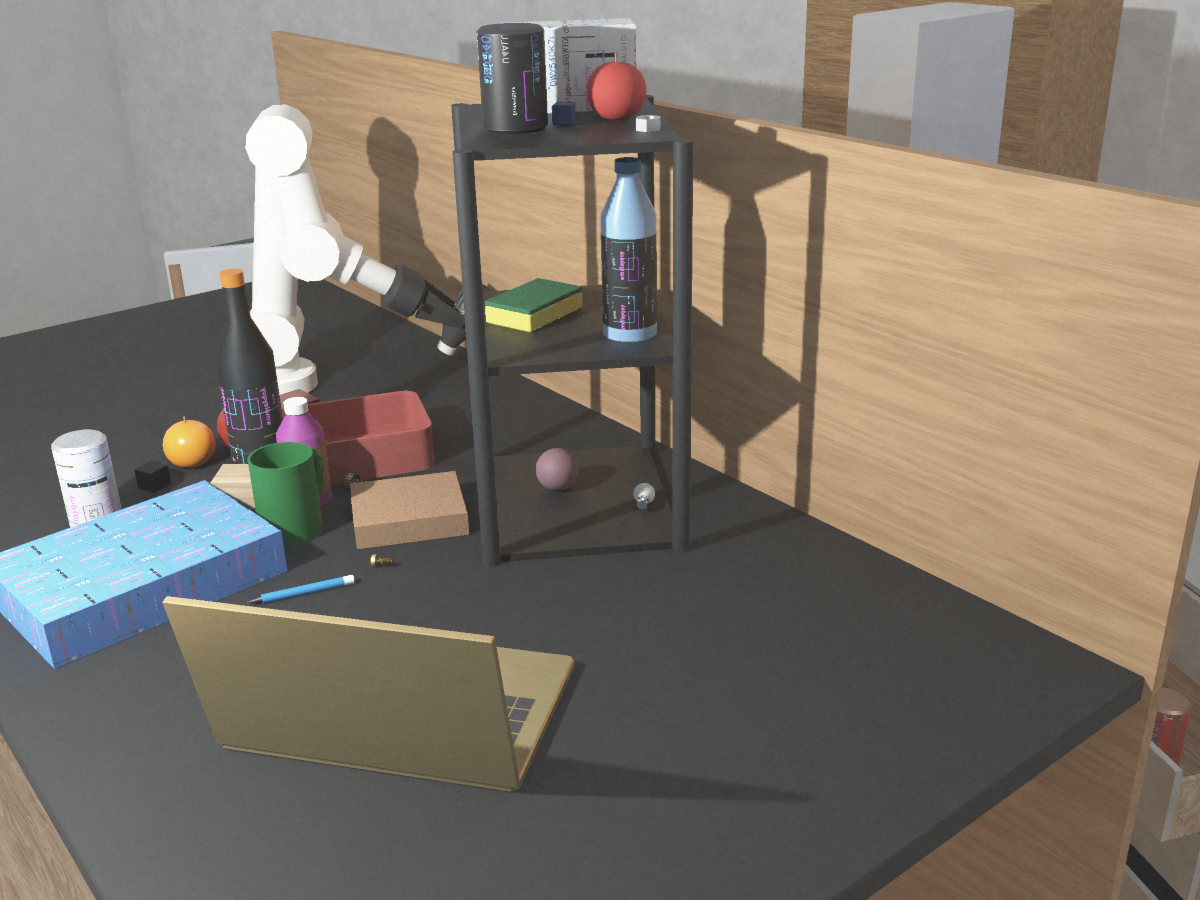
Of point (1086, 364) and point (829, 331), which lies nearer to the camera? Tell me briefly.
Going with point (1086, 364).

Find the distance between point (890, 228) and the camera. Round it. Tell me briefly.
1.4 m from the camera.

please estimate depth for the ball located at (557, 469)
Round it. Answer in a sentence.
That's 1.6 m.

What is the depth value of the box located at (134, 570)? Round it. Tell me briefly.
Maybe 1.4 m.

